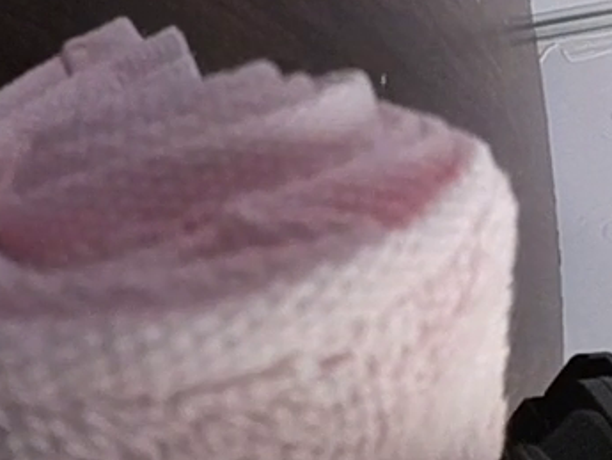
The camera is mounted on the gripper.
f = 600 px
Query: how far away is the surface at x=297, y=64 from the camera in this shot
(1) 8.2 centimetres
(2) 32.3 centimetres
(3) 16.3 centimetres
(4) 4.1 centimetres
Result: 3
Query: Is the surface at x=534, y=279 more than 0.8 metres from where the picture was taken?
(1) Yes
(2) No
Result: 2
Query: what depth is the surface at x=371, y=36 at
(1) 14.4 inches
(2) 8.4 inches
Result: 2
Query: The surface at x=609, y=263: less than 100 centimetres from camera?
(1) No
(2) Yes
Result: 2
